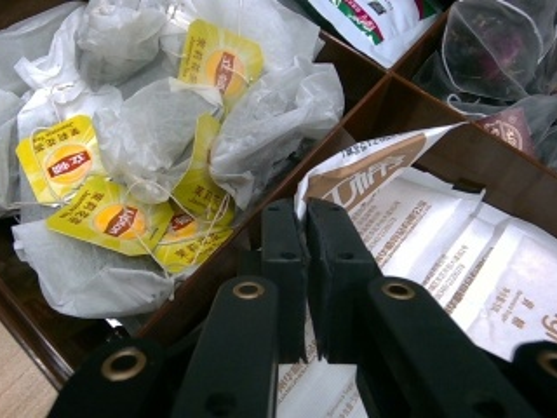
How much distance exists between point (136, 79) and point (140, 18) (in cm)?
2.3

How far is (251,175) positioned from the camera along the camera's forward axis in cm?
12.1

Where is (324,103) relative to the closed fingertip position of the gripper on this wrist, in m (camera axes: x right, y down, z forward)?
(0.009, -0.040, 0.007)

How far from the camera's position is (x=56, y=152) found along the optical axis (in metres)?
0.13

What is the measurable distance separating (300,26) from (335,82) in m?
0.03

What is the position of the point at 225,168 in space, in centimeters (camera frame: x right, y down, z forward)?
(-1.6, -1.2, 11.2)

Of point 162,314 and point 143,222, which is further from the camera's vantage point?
point 143,222

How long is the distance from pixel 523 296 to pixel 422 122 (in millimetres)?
63

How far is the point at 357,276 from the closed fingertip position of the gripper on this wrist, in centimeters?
3.9

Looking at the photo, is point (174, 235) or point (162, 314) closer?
point (162, 314)

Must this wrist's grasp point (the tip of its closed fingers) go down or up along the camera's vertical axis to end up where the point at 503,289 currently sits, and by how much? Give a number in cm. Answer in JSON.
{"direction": "down", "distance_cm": 1.8}

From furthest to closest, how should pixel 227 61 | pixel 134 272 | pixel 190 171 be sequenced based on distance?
1. pixel 227 61
2. pixel 190 171
3. pixel 134 272

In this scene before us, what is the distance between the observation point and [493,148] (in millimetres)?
122

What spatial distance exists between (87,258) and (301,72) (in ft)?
0.29

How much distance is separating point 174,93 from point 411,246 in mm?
96

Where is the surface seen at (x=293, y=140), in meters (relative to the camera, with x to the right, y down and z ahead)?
(0.005, -0.022, 0.123)

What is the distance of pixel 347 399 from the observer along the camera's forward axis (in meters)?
0.12

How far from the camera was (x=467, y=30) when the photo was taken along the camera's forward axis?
5.11 inches

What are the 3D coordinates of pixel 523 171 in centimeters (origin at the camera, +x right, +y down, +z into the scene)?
(7.6, -1.2, 12.1)

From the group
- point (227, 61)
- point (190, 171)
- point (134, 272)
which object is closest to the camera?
point (134, 272)

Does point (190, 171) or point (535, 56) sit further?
point (535, 56)

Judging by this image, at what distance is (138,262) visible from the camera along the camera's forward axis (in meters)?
0.11

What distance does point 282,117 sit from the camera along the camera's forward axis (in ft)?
0.38

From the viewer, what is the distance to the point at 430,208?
0.441 feet

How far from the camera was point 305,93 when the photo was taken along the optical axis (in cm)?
11.9

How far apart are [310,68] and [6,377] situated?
6.13 inches

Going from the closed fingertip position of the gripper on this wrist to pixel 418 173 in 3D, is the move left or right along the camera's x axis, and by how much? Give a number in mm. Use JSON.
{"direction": "right", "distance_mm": 48}
